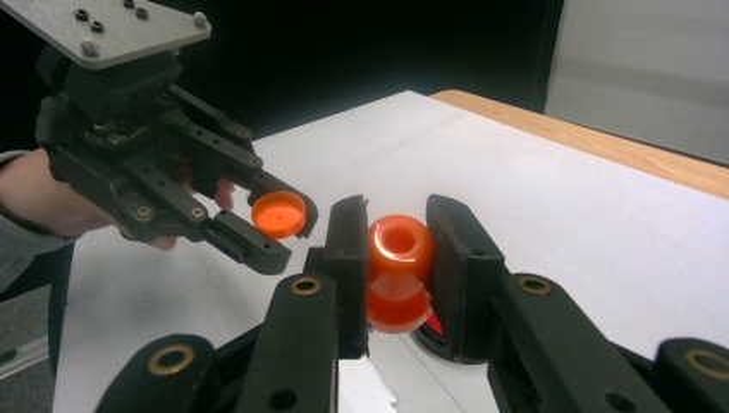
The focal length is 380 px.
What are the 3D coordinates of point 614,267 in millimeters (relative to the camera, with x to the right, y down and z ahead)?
(180, 44, 266)

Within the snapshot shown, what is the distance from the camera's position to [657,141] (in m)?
1.356

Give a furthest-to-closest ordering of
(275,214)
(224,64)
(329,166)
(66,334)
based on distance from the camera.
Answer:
(224,64) > (329,166) > (66,334) > (275,214)

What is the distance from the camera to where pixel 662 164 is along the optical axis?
15.80 inches

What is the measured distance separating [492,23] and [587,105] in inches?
24.59

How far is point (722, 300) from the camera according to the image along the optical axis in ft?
0.769

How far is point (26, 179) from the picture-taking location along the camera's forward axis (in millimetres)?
201

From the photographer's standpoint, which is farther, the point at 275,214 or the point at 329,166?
the point at 329,166

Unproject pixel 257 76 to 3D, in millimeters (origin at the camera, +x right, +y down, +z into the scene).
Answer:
(-206, -250, 721)

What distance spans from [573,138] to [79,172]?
1.621 ft

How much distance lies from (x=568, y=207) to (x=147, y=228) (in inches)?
12.62

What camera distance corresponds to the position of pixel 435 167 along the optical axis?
0.411 meters

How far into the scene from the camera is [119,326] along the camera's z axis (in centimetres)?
27.5

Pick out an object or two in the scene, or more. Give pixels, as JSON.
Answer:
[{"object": "orange bottle", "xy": [398, 274]}]

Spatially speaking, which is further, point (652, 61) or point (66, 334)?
point (652, 61)

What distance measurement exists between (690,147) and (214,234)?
1660 millimetres

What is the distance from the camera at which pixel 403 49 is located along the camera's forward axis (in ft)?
3.034

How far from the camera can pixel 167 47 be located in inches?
6.28
